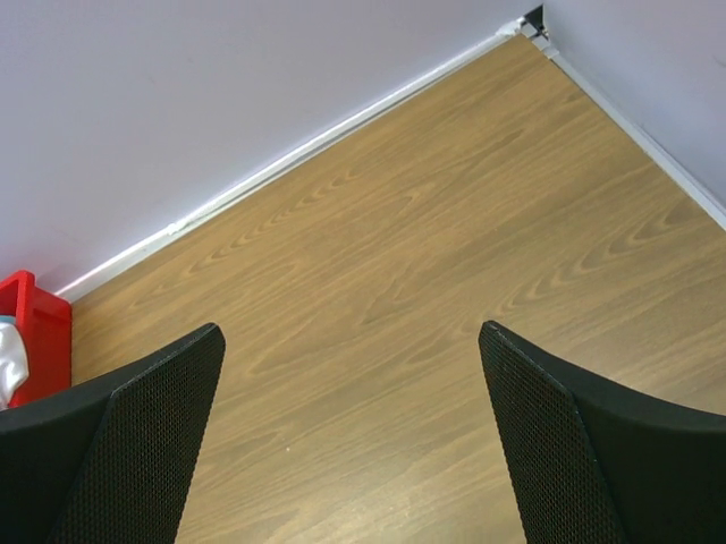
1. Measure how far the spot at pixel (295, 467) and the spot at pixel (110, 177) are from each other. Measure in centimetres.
About 40.7 centimetres
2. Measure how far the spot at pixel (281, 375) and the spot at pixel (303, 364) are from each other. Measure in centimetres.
About 2.6 centimetres
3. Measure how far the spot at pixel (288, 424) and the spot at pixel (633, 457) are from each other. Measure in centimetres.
About 40.2 centimetres
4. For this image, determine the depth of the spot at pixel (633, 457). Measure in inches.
About 2.5 inches
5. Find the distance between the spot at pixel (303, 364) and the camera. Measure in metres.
About 0.451 metres
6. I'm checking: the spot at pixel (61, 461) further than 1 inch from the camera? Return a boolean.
True
